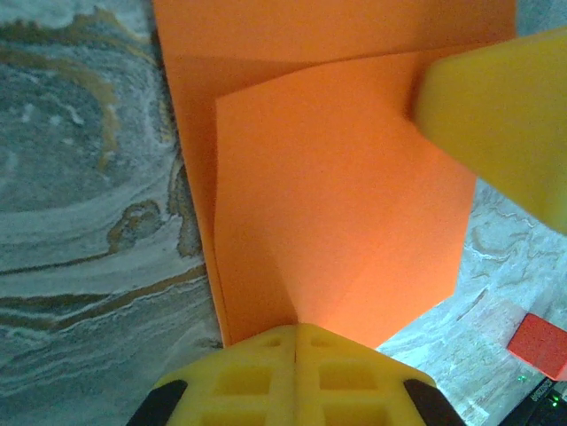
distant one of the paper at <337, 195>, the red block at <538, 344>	the red block
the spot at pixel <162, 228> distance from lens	6 centimeters
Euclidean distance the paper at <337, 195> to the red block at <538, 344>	22 centimeters
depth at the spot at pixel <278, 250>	8 centimeters
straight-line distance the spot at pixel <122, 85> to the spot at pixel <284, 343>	6 centimeters
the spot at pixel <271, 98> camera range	6 centimeters
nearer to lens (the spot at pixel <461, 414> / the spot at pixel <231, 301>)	the spot at pixel <231, 301>
